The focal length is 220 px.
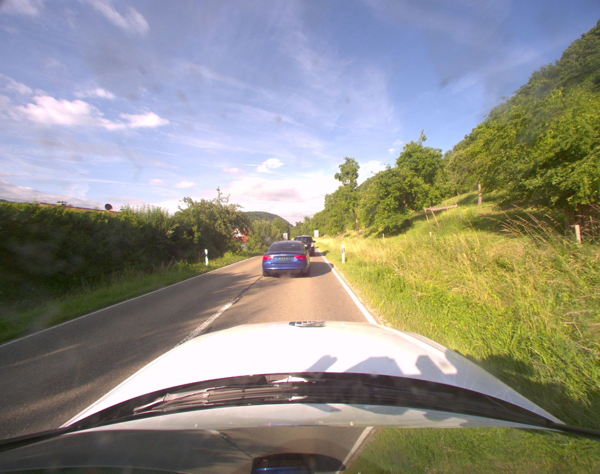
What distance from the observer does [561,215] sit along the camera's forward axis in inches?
290

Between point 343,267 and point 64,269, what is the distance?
11.6m

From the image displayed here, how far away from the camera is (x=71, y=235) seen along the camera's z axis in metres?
9.32

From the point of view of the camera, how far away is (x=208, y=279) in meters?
8.81

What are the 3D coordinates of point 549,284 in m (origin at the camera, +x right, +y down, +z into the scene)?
(4.34, 0.85, 3.96)

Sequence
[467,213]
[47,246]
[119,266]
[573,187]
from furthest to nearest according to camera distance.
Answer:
[467,213], [119,266], [47,246], [573,187]

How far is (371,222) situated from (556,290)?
1821 cm

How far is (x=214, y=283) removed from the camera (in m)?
7.81

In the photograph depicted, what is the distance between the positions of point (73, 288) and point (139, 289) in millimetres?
4808

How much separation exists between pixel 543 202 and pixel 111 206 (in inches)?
1706

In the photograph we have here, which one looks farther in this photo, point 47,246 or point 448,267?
point 47,246

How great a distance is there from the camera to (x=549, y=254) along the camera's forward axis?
4324 millimetres

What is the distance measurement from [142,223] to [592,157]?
18.8 m

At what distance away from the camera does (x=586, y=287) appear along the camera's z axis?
3.60 meters

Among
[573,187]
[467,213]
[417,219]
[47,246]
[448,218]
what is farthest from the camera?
[417,219]

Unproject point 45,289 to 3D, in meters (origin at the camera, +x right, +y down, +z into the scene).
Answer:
(-9.19, 1.87, 7.97)

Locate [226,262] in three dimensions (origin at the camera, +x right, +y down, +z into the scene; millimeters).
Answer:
(-4974, 1681, 14428)

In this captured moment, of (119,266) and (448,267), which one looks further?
(119,266)

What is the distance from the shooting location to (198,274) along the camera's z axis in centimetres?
1014

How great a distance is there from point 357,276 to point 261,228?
3752 centimetres

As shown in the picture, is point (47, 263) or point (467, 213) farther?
point (467, 213)

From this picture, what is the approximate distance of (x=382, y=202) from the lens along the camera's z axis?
2116cm

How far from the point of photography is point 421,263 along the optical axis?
24.7 ft
